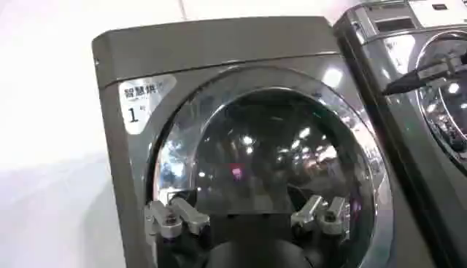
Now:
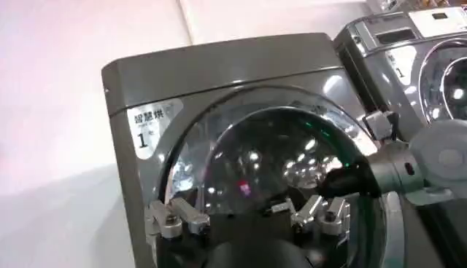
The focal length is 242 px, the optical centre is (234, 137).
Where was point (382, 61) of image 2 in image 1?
[381, 49]
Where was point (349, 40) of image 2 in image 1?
[348, 27]
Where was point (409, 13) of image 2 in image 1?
[410, 2]
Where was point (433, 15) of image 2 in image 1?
[433, 6]
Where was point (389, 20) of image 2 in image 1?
[389, 8]
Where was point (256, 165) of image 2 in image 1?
[249, 150]
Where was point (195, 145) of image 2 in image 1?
[186, 124]
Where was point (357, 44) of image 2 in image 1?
[357, 31]
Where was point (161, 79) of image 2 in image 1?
[155, 53]
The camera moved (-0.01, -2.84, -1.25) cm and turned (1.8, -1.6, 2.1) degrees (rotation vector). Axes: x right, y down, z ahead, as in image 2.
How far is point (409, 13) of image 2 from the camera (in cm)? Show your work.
In image 1: (410, 2)
Lens distortion: small
Without the rotation = (410, 2) rotated by (-1.8, 1.6, -2.1) degrees = (412, 3)
Disparity in y = 3 - 13 = -10 px
Pixels from centre = 3 - 137 = -134 px
Depth = (focal length * move down - pixels from centre * move ahead) / disparity = (242 * (-2.84) - (-134) * (-1.25)) / (-10) = (-687.28 - 167.5) / (-10) = -854.78 / (-10) = 85.5 cm
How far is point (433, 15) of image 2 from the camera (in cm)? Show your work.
In image 1: (433, 6)
Lens distortion: small
Without the rotation = (433, 6) rotated by (-1.8, 1.6, -2.1) degrees = (436, 5)
Disparity in y = 5 - 15 = -10 px
Pixels from centre = 5 - 137 = -132 px
Depth = (focal length * move down - pixels from centre * move ahead) / disparity = (242 * (-2.84) - (-132) * (-1.25)) / (-10) = (-687.28 - 165) / (-10) = -852.28 / (-10) = 85.2 cm
